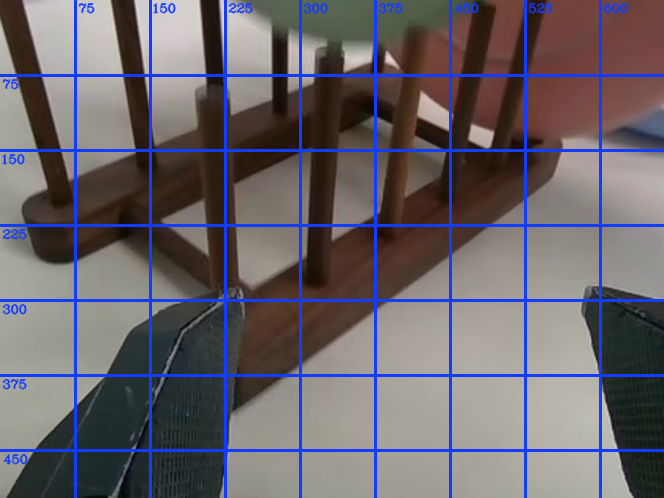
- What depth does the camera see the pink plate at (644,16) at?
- 215 millimeters.
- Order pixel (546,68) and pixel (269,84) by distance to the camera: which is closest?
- Pixel (546,68).
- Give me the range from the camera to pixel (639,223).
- 273 millimeters.
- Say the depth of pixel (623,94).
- 239 millimeters.
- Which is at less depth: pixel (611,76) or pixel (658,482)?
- Pixel (658,482).
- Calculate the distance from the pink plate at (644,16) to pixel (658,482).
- 190 millimeters.
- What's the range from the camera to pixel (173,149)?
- 260 millimeters.
